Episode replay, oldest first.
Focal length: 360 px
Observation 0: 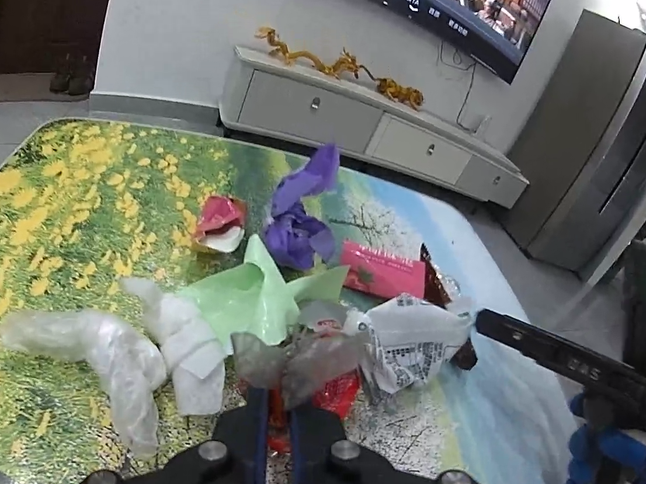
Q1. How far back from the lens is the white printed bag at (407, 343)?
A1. 212 millimeters

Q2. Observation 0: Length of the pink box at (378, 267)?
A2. 68 millimeters

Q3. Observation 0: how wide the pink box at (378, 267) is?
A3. 36 millimeters

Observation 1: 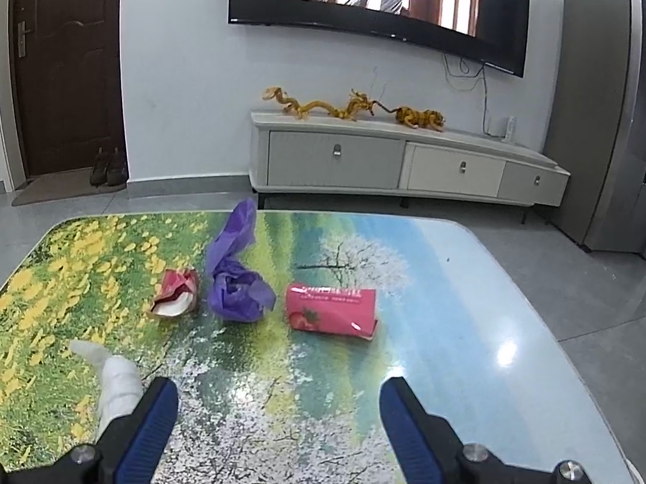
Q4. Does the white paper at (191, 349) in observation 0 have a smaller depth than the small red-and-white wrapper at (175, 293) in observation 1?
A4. Yep

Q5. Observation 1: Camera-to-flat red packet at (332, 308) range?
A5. 267 millimeters

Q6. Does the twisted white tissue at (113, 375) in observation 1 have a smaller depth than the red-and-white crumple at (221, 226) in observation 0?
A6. Yep

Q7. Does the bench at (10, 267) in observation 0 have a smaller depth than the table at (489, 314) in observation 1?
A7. Yep

